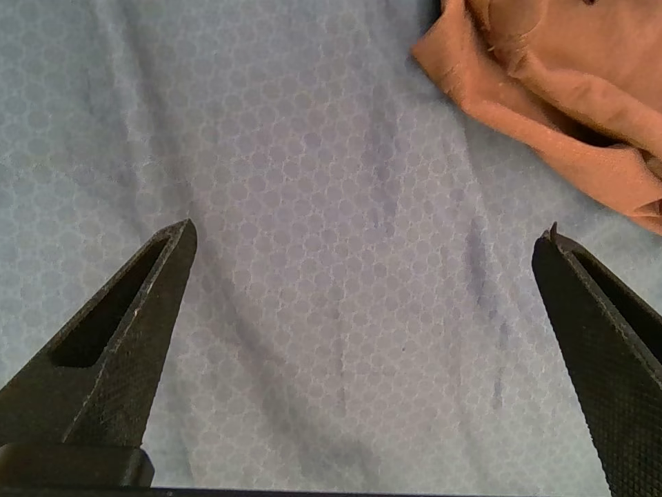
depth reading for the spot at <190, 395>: 18 centimeters
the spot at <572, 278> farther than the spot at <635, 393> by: 2 centimeters
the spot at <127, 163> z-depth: 18 centimeters
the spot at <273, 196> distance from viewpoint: 19 centimeters
